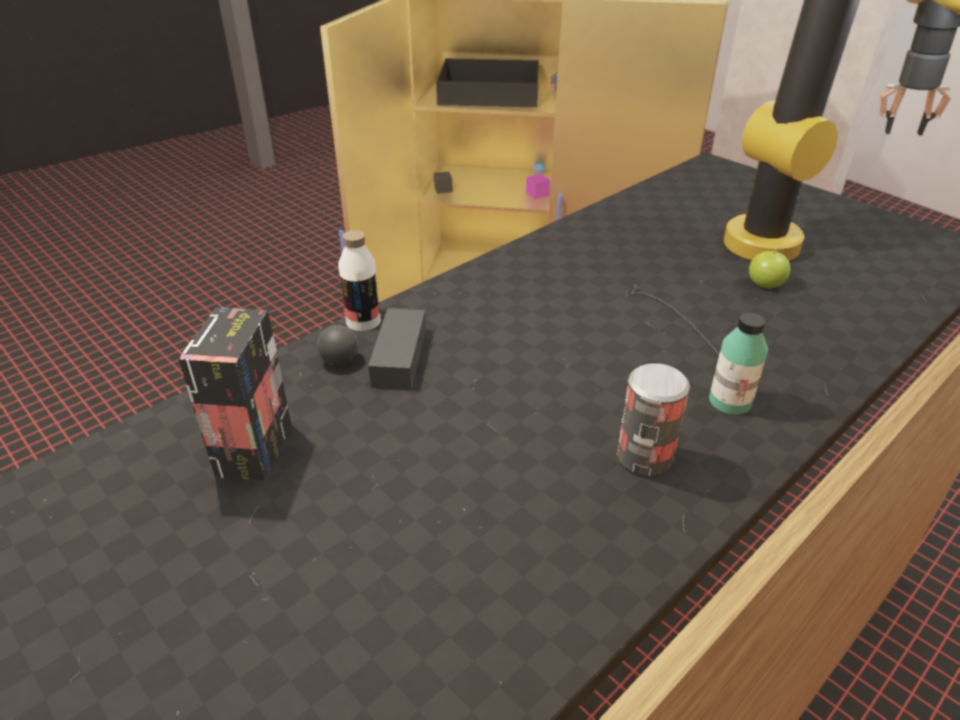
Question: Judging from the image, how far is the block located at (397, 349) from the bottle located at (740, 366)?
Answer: 44.6 cm

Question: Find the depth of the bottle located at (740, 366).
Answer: 90.6 cm

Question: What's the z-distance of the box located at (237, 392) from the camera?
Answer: 77.5 cm

